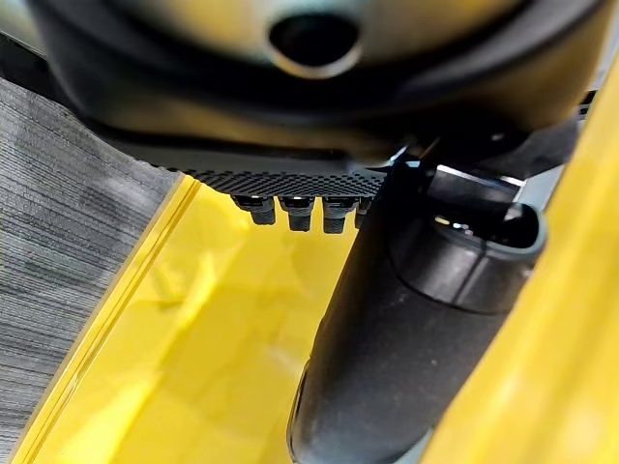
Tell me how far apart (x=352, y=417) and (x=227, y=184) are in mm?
78

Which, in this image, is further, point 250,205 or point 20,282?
point 20,282

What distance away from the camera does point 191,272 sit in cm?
36.8

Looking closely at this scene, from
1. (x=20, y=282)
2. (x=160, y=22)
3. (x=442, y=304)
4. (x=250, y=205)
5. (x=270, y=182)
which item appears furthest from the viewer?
(x=20, y=282)

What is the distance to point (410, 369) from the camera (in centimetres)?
7.3

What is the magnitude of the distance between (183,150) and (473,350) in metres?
0.079

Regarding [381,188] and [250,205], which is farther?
[250,205]

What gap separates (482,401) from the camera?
0.083 metres

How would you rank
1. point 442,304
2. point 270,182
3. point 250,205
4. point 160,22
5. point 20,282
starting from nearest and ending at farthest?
point 160,22
point 442,304
point 270,182
point 250,205
point 20,282

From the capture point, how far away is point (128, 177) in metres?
0.469

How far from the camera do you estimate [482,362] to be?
0.086 meters

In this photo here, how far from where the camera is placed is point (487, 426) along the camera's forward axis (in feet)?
0.265

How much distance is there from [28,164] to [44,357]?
29.5cm

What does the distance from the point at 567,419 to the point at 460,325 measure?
0.040 meters

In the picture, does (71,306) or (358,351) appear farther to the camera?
(71,306)

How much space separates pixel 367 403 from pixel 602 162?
0.320 ft

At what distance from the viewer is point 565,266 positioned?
0.083 metres

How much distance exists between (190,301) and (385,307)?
0.365m

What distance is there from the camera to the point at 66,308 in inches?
18.02

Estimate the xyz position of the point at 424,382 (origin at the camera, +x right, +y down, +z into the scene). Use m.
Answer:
(0.025, 0.035, 0.074)

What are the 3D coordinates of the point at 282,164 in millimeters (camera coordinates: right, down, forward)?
(-10, -19, 70)

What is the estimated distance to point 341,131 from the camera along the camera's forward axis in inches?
2.21

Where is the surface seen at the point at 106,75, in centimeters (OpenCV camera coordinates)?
(-3.4, -2.6, 4.5)
